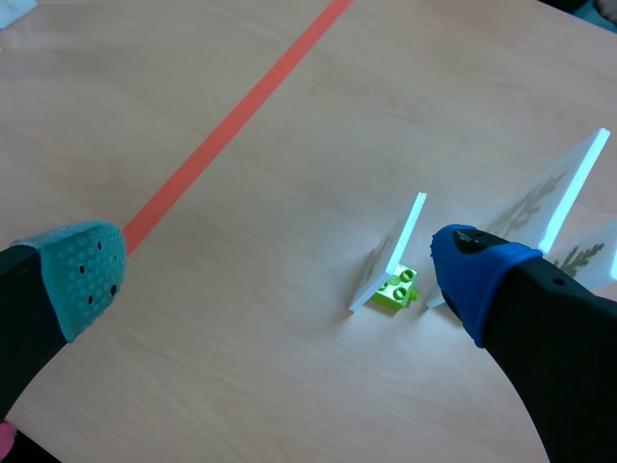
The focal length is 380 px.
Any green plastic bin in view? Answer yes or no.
no
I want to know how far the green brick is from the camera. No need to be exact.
The green brick has a depth from the camera of 30cm.
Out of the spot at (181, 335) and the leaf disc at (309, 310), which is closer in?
I can't spot any leaf disc.
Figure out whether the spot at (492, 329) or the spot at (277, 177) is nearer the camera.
In this photo, of the spot at (277, 177) and the spot at (492, 329), the one closer to the camera is the spot at (492, 329).
